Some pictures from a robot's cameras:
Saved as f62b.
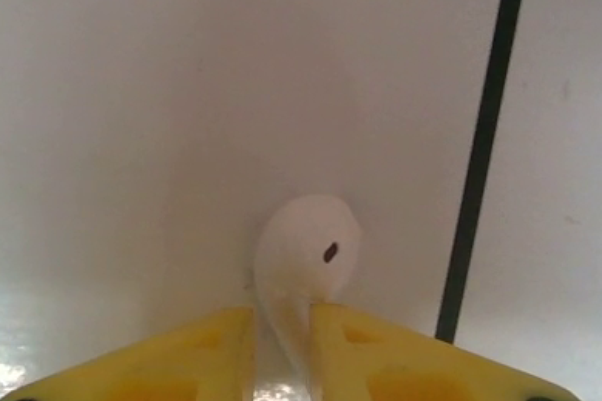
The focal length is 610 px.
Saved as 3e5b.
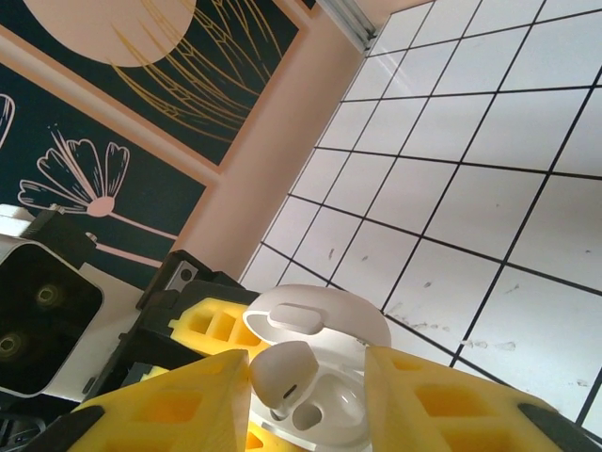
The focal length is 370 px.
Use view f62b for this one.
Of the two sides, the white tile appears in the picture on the left.
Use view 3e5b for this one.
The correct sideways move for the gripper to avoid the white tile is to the left.
